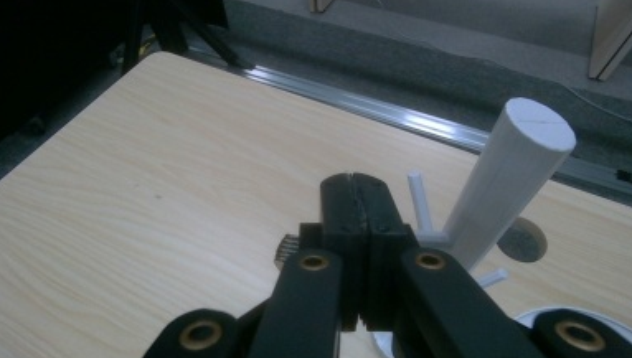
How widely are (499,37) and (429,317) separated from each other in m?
1.539

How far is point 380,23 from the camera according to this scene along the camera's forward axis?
141.5cm

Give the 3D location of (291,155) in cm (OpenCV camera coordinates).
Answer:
(-2.9, -2.7, 41.9)

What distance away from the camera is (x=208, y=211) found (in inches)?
15.12

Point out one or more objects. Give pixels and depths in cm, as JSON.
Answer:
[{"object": "upright round pole", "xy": [514, 179], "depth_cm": 9.9}]

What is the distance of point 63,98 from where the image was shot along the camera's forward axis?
1522 millimetres

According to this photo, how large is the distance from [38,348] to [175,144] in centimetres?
24.1

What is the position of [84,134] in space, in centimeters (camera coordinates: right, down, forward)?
(-29.7, -5.7, 45.9)

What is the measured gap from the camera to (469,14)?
4.650 feet

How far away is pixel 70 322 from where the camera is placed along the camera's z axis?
32.9 centimetres

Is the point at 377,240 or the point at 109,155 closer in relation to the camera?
the point at 377,240

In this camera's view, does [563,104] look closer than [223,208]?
No

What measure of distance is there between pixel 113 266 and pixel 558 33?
5.209 feet

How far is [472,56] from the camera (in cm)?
128.3

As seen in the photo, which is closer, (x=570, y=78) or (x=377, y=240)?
(x=377, y=240)

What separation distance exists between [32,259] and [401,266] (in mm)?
432

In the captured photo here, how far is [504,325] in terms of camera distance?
0.180 ft

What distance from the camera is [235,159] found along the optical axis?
16.57 inches
